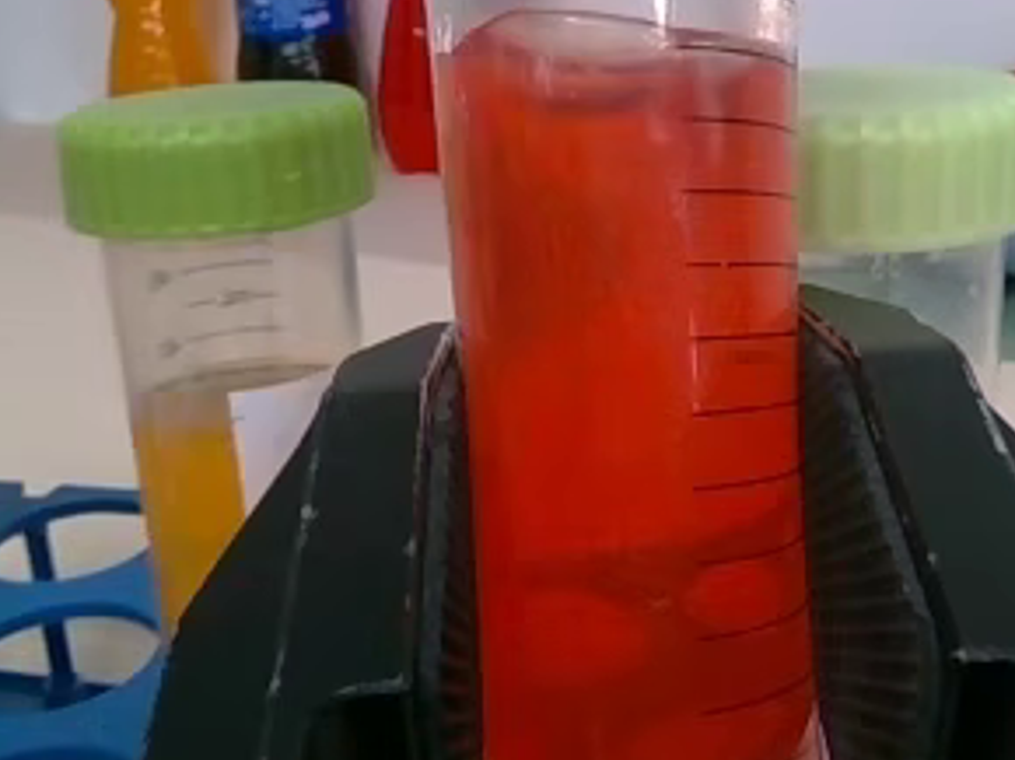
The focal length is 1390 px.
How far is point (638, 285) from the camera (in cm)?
9.0
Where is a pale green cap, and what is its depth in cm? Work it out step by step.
Pixel: (271, 152)
Edge pixels: (65, 175), (367, 145)
Size in the image = √((367 − 65)² + (175 − 145)²) = 303 px
Actual size ≈ 3.2 cm
Depth = focal length × actual size ÷ size in the image = 1390 × 3.2 ÷ 303 = 14.7 cm
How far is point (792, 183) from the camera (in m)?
0.100
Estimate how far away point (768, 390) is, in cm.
9.6
